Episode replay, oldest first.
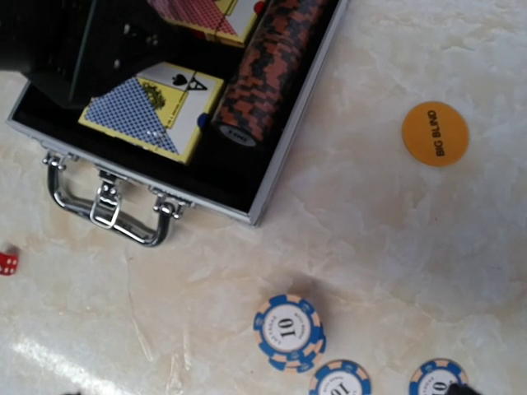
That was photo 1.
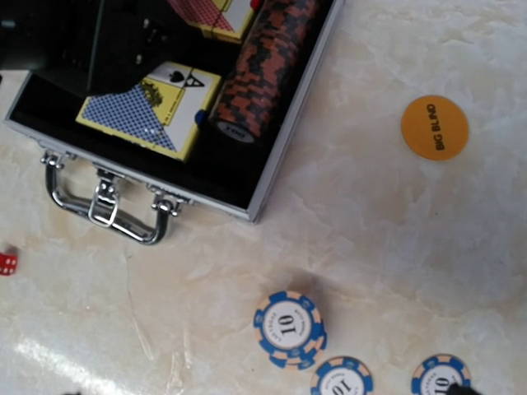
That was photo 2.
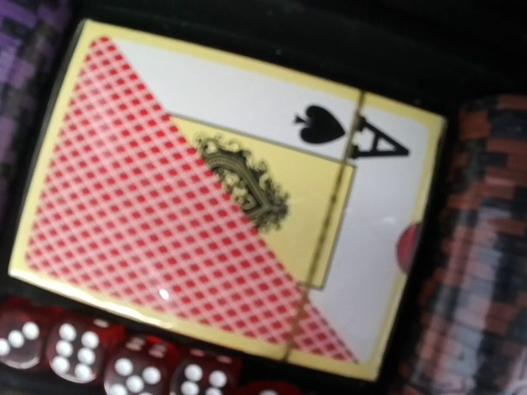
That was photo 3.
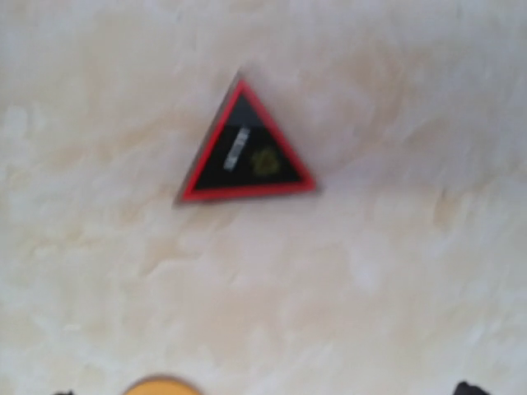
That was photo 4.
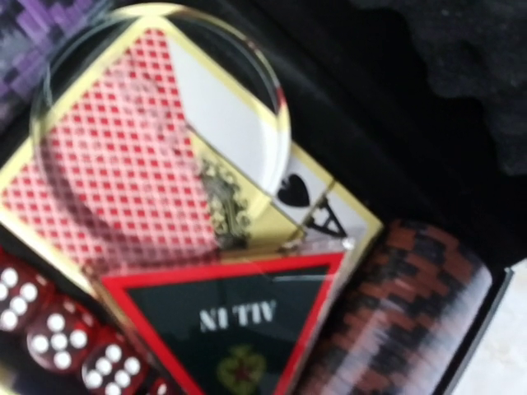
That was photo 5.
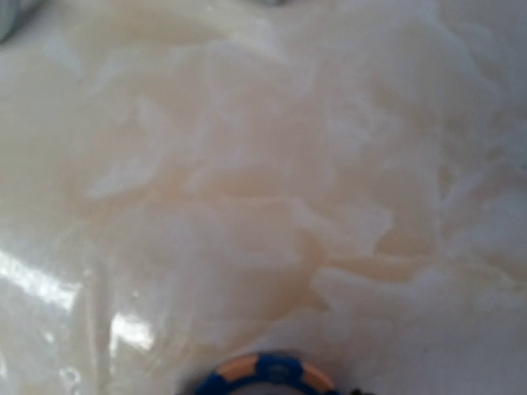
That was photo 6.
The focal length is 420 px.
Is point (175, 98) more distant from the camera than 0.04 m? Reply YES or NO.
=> YES
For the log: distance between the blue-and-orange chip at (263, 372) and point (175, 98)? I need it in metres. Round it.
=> 0.07 m
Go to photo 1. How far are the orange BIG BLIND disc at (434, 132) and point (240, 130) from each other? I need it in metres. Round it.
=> 0.14 m
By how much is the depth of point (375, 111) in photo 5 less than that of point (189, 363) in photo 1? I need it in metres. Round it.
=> 0.16 m
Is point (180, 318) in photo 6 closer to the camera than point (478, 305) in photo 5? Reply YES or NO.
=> YES
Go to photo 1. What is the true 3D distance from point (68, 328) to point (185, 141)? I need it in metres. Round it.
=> 0.16 m
